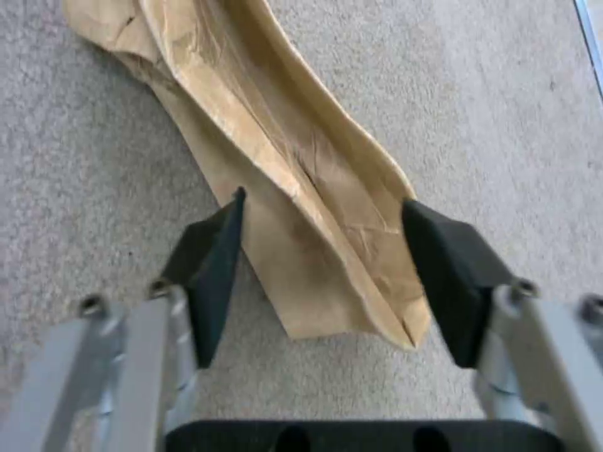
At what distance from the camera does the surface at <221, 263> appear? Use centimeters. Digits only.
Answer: 9.2
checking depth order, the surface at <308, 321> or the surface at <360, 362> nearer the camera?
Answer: surface at <308, 321>
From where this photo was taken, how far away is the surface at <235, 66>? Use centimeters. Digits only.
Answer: 13.5
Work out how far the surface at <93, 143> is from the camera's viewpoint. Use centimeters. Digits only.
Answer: 12.6
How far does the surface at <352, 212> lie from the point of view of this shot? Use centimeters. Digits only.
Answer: 14.5
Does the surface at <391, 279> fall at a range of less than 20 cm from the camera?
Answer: Yes
